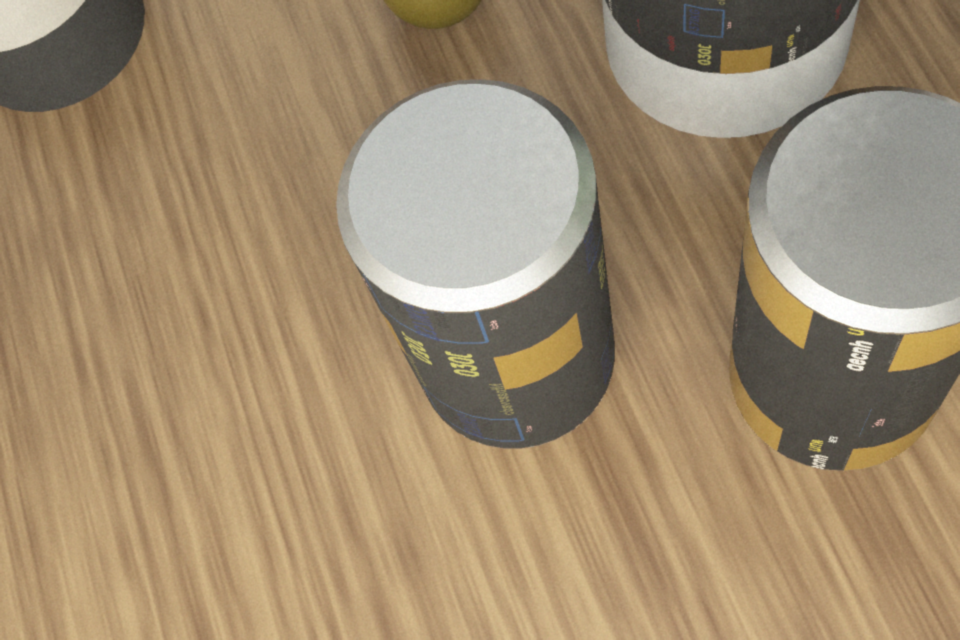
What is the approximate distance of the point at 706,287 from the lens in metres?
0.425

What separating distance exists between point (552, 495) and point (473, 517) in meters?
0.026

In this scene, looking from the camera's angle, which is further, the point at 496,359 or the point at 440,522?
the point at 440,522

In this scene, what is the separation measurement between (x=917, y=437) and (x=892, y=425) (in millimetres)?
38

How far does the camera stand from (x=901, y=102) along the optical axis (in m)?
0.305

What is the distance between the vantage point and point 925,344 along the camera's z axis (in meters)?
0.294

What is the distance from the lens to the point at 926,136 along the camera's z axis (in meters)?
0.300

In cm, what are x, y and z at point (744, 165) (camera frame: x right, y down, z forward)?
(9.3, -5.4, 44.0)

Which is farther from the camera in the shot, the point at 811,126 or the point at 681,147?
the point at 681,147

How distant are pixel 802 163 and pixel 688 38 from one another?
108 millimetres

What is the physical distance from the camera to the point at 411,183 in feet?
1.033

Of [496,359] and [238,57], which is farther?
[238,57]

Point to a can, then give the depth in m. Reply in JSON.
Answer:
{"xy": [485, 257], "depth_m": 0.304}

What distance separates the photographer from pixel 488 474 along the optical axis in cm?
41.0

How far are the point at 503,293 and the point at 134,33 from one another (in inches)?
10.27

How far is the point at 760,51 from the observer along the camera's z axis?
39.8 centimetres

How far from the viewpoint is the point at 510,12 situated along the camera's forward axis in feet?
1.573

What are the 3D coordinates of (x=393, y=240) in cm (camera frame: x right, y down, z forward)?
(-2.1, -2.0, 30.9)
